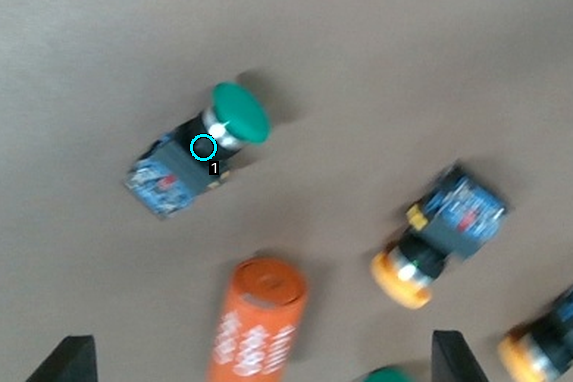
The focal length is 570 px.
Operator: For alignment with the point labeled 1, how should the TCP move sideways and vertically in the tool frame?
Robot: 1.6 in left and 1.6 in up.
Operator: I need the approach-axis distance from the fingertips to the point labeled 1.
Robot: 5.4 in.
